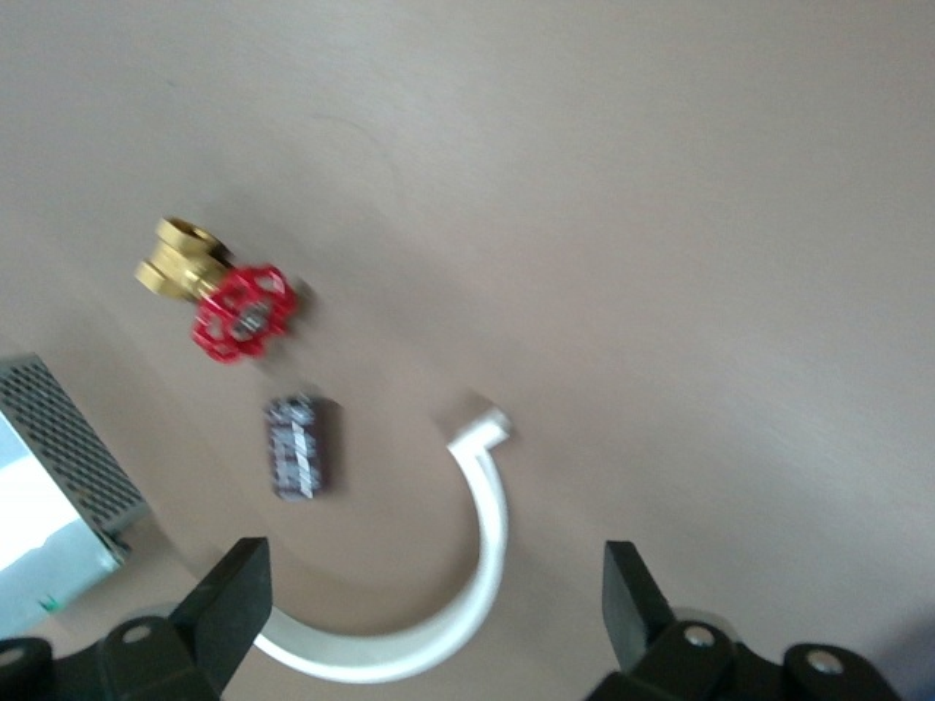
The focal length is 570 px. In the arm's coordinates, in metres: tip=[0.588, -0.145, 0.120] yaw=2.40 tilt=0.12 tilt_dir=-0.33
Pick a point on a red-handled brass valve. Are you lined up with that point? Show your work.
Red-handled brass valve: pixel (235, 307)
Where the gripper would land: (473, 461)
Offset right in the image ≈ -0.102 m
Offset up in the image ≈ 0.073 m
Image right, in the arm's axes = (cos(yaw), sin(yaw)) = (cos(2.40), sin(2.40)) = (-0.737, 0.675)
Image up, in the arm's axes = (-sin(yaw), cos(yaw)) = (-0.675, -0.737)
Move = offset right * image right + offset up * image up = -0.102 * (-0.737, 0.675) + 0.073 * (-0.675, -0.737) = (0.026, -0.123) m
Target = tip + move = (0.588, -0.145) + (0.026, -0.123) = (0.614, -0.268) m
Distance to move = sqrt(0.026^2 + (-0.123)^2) = 0.126 m
Lined up (within 0.02 m)? 0.126 >= 0.02, so no
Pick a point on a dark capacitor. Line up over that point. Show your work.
Dark capacitor: pixel (300, 446)
Where the gripper would land: (473, 461)
Offset right in the image ≈ -0.083 m
Offset up in the image ≈ 0.005 m
Image right, in the arm's axes = (cos(yaw), sin(yaw)) = (cos(2.40), sin(2.40)) = (-0.737, 0.675)
Image up, in the arm's axes = (-sin(yaw), cos(yaw)) = (-0.675, -0.737)
Move = offset right * image right + offset up * image up = -0.083 * (-0.737, 0.675) + 0.005 * (-0.675, -0.737) = (0.058, -0.060) m
Target = tip + move = (0.588, -0.145) + (0.058, -0.060) = (0.646, -0.205) m
Distance to move = sqrt(0.058^2 + (-0.060)^2) = 0.083 m
Lined up already (within 0.02 m)? 0.083 >= 0.02, so no
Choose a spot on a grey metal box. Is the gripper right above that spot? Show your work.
Grey metal box: pixel (51, 484)
Where the gripper would land: (473, 461)
Offset right in the image ≈ -0.210 m
Offset up in the image ≈ -0.013 m
Image right, in the arm's axes = (cos(yaw), sin(yaw)) = (cos(2.40), sin(2.40)) = (-0.737, 0.675)
Image up, in the arm's axes = (-sin(yaw), cos(yaw)) = (-0.675, -0.737)
Move = offset right * image right + offset up * image up = -0.210 * (-0.737, 0.675) + (-0.013) * (-0.675, -0.737) = (0.164, -0.132) m
Target = tip + move = (0.588, -0.145) + (0.164, -0.132) = (0.752, -0.277) m
Distance to move = sqrt(0.164^2 + (-0.132)^2) = 0.211 m
Lined up (within 0.02 m)? 0.211 >= 0.02, so no
